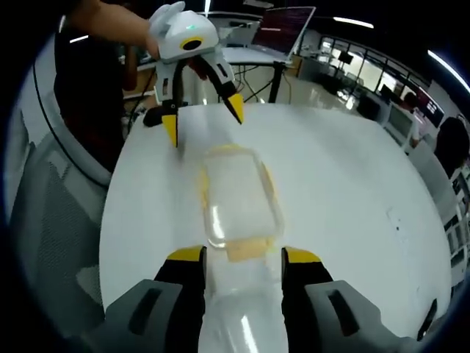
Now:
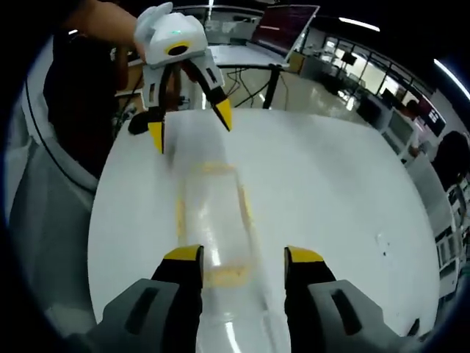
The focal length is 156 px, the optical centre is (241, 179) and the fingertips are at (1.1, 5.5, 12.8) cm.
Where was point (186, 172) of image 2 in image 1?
[203, 158]
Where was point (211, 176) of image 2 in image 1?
[230, 157]
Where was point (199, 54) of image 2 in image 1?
[210, 50]
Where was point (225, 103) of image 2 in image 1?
[236, 96]
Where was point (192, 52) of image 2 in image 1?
[204, 48]
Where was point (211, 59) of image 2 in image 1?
[221, 55]
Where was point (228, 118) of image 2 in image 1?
[239, 111]
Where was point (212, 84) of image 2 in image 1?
[223, 78]
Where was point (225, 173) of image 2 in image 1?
[243, 153]
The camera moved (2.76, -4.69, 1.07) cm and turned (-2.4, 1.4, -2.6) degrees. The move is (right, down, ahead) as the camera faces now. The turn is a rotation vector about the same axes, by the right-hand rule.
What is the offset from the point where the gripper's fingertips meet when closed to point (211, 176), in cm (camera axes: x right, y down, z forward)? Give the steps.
In image 1: (230, 157)
Lens distortion: small
Without the rotation = (230, 157) rotated by (2.4, -1.4, 2.6) degrees = (227, 150)
Shift in y = 150 - 176 = -26 px
Pixels from centre = 150 - 179 = -29 px
Depth = (focal length * move down - pixels from centre * move ahead) / shift = (156 * (-4.69) - (-29) * 1.07) / (-26) = (-731.64 - (-31.03)) / (-26) = -700.61 / (-26) = 26.9 cm
Right of the camera = (x - centre x) * depth / focal length = (211 - 241) * 26.9 / 156 = -5.2 cm
Down from the camera = (y - centre y) * depth / focal length = (176 - 179) * 26.9 / 156 = -0.5 cm
Offset = (right, down, depth) - fingertips = (-5.2, -0.5, 26.9) - (1.1, 5.5, 12.8) = (-6.3, -6.0, 14.1) cm
Between the fingers? no
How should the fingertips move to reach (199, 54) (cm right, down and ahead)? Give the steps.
In image 1: (210, 50)
Lens distortion: too large to triangulate
Estimated depth ≈ 15.0 cm
Right of the camera ≈ -5.6 cm
Down from the camera ≈ -16.4 cm
Offset = (right, down, depth) - fingertips = (-5.6, -16.4, 15.0) - (1.1, 5.5, 12.8) = (-6.7, -21.9, 2.2) cm
Between the fingers? no
